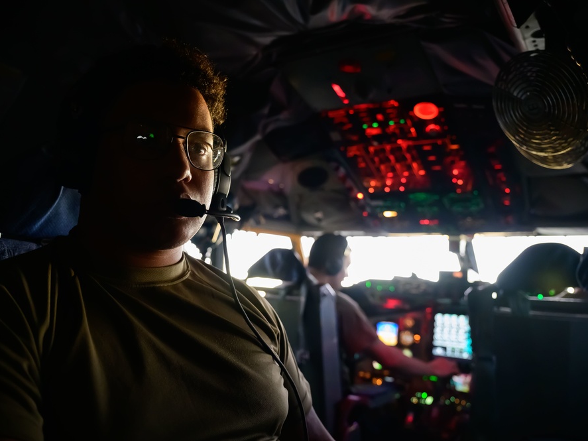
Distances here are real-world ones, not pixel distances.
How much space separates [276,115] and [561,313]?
6.08 feet

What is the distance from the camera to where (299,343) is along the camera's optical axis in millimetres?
2789

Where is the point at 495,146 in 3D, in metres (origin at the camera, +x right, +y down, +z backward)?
(1.19, -0.44, -2.60)

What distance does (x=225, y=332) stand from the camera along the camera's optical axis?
3.34 ft

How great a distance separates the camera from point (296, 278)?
3.05 metres

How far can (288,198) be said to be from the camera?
3.93 m

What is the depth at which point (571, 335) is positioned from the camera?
6.05 feet

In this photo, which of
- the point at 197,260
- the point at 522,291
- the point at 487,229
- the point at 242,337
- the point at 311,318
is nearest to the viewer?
the point at 242,337

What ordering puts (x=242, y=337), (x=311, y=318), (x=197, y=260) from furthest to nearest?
(x=311, y=318), (x=197, y=260), (x=242, y=337)

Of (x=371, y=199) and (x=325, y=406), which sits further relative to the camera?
(x=371, y=199)

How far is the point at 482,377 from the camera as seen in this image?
80.3 inches

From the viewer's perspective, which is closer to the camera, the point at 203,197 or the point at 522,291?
the point at 203,197

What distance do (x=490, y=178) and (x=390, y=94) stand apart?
0.91m

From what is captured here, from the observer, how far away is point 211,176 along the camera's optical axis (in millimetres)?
1116

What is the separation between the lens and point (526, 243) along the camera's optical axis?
340cm

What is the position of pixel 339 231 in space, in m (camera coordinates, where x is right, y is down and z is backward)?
(0.42, 0.10, -4.05)

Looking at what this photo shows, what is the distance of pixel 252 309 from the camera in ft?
3.79

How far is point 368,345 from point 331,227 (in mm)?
1453

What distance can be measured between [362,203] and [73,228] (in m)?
2.61

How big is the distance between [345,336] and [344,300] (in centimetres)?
22

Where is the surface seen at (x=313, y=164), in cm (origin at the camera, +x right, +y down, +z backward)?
(15, -43, -344)

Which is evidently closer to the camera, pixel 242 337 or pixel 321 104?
pixel 242 337

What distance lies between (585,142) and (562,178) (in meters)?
1.52
